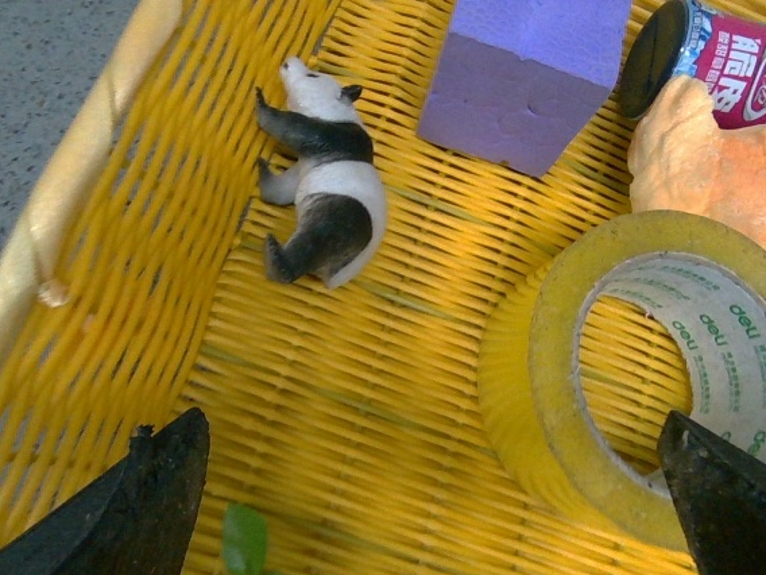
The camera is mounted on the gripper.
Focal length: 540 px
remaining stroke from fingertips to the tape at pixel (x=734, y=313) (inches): 3.5
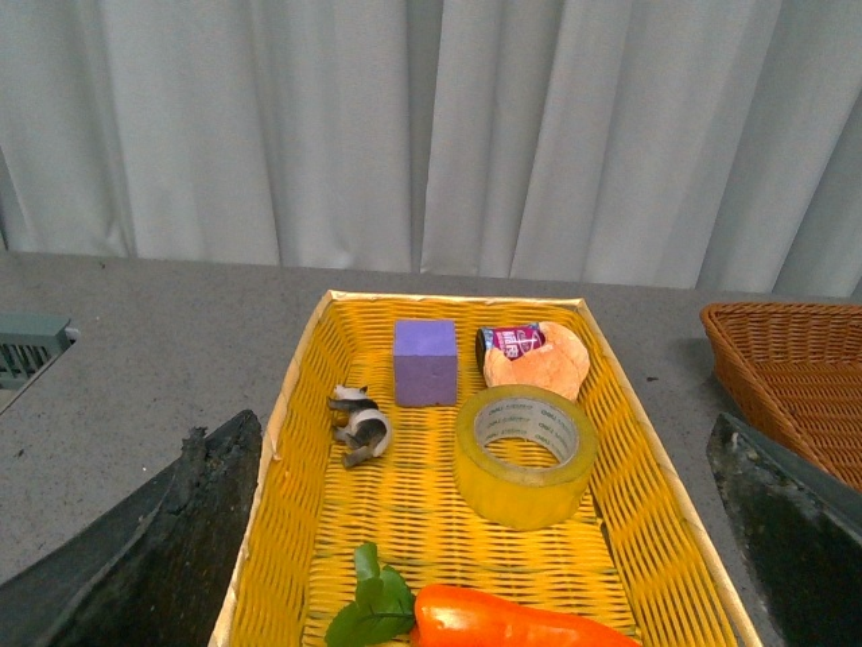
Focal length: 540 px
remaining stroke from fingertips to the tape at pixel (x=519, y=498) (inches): 7.5
